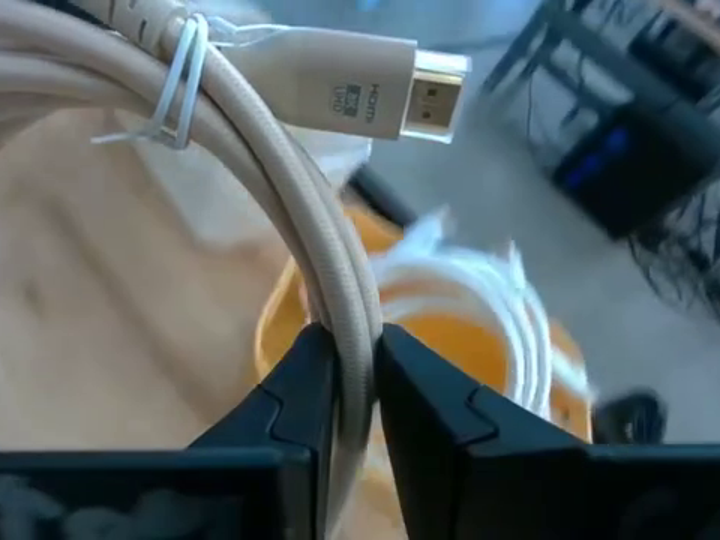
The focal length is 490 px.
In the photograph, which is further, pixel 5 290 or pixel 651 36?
pixel 651 36

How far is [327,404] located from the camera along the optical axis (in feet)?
0.235

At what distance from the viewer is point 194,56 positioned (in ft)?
0.276

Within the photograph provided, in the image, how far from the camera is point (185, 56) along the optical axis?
0.084 metres

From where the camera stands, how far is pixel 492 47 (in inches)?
131.69

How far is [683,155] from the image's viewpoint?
2.225 m

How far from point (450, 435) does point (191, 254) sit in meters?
0.306

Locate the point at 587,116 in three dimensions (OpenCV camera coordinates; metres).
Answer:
(1.450, -0.987, 3.248)

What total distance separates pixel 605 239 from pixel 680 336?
54.7 cm

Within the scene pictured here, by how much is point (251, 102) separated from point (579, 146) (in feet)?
8.860

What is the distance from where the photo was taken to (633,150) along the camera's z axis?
7.622 feet

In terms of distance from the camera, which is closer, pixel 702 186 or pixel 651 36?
pixel 702 186

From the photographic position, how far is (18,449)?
0.742 feet

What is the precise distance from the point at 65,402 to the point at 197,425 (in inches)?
2.82

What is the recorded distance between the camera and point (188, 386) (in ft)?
0.934

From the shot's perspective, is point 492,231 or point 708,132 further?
point 708,132

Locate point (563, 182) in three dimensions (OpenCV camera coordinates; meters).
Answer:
(1.025, -0.446, 2.566)

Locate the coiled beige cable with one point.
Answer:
[65,239]
